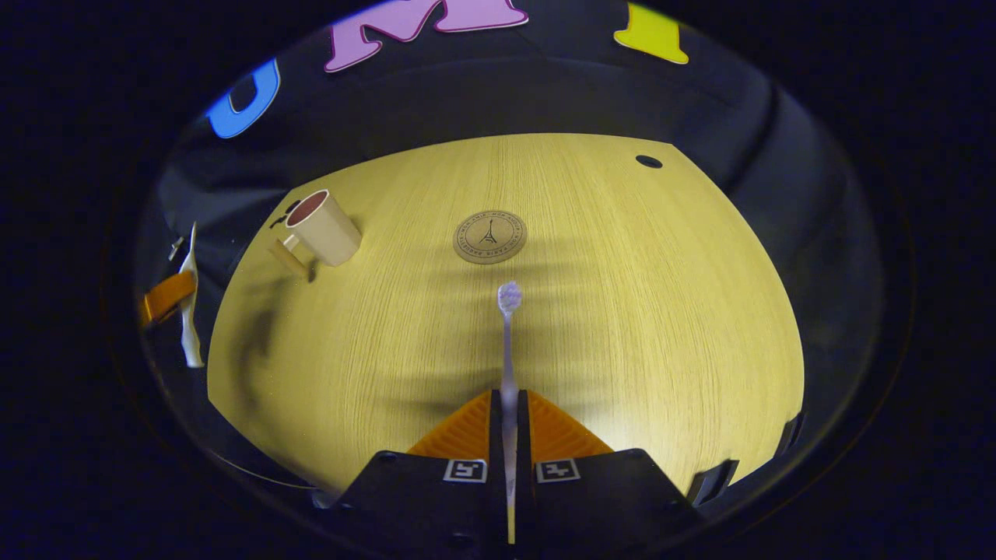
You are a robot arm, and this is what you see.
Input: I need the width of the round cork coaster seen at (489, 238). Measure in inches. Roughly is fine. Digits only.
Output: 4
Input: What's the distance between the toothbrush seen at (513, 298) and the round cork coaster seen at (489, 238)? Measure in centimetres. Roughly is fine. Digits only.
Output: 14
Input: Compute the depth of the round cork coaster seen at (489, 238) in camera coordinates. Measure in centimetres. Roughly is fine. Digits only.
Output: 29
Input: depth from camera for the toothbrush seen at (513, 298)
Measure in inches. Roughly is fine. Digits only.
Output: 7
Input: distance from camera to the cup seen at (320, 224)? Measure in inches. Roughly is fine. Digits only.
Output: 10
